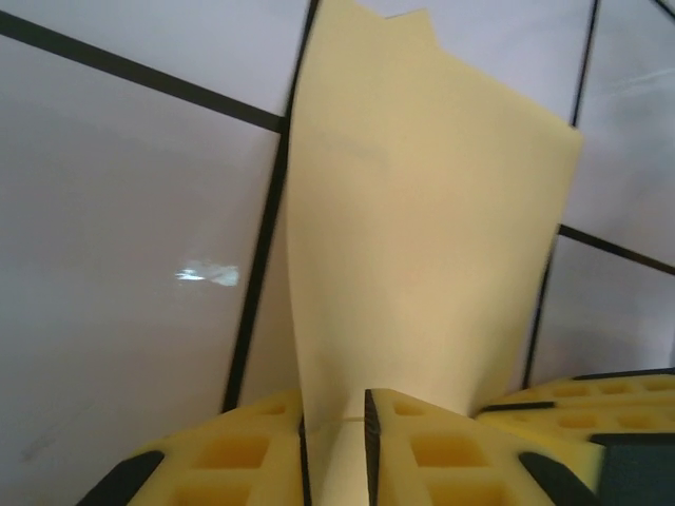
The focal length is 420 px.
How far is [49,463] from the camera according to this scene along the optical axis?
0.078 m

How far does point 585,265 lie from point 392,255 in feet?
0.291

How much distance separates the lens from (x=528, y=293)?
138 mm

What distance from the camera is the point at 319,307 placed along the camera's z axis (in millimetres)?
100

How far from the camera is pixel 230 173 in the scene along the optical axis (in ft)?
0.298

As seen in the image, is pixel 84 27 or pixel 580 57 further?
pixel 580 57

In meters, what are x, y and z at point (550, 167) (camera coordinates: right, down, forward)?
(0.072, -0.030, 0.139)

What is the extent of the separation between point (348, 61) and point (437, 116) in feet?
0.098

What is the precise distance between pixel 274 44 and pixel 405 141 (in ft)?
0.132

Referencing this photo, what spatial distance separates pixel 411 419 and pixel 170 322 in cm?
5.2

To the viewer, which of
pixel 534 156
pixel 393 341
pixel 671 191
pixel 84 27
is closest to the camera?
pixel 84 27

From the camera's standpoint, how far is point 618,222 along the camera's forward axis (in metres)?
0.160

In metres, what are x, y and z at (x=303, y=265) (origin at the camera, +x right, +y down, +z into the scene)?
(-0.008, 0.002, 0.099)

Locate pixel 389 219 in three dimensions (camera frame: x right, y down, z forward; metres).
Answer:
(0.014, -0.009, 0.108)

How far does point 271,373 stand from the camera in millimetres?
98

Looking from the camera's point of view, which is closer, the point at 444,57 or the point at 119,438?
the point at 119,438

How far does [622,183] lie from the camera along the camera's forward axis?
160 mm

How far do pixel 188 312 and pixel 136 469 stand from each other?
33 millimetres

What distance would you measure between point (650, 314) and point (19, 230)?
0.218 meters

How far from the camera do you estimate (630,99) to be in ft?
0.521

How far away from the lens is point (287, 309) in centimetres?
9.9

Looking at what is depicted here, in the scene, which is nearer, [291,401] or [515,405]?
[291,401]

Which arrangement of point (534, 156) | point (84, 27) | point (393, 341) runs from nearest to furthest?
point (84, 27) < point (393, 341) < point (534, 156)
